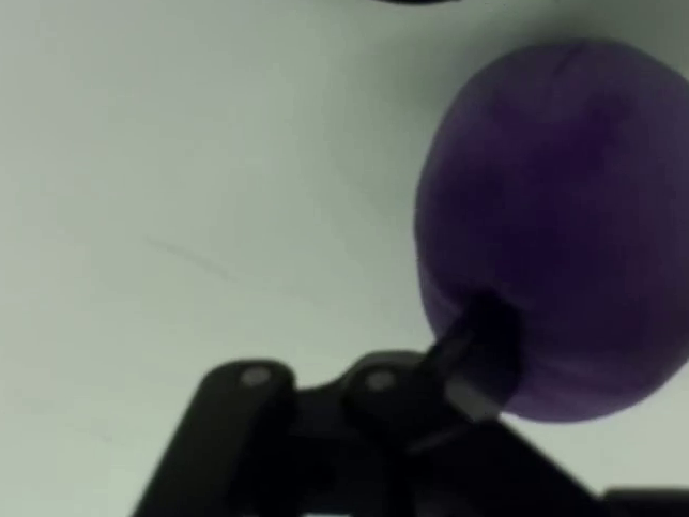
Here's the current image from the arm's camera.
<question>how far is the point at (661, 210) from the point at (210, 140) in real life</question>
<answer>13.0 cm</answer>
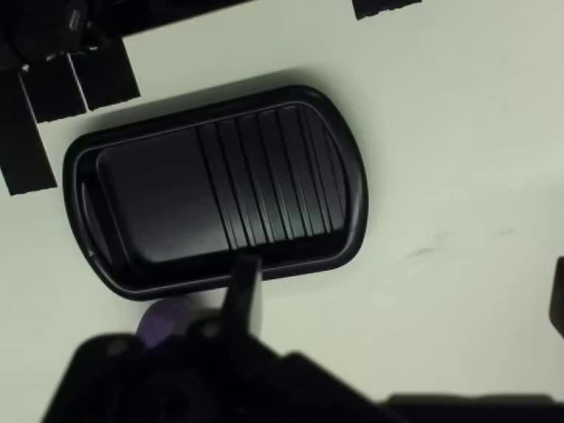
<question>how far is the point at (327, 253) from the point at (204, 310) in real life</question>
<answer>14.1 cm</answer>
